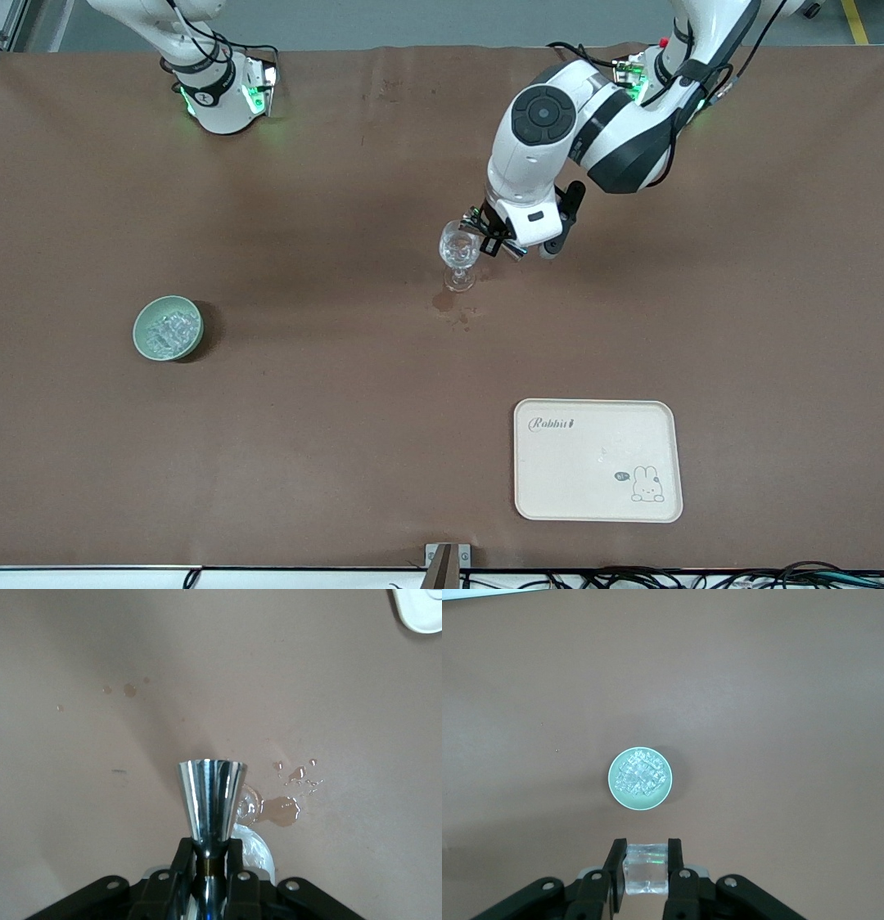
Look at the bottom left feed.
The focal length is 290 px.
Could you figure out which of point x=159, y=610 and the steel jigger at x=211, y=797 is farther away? point x=159, y=610
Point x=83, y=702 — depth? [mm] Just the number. 365
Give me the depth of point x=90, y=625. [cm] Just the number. 34.3
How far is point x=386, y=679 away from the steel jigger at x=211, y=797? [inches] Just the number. 11.7
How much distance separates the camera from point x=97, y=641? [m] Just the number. 0.346
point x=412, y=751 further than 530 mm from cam no
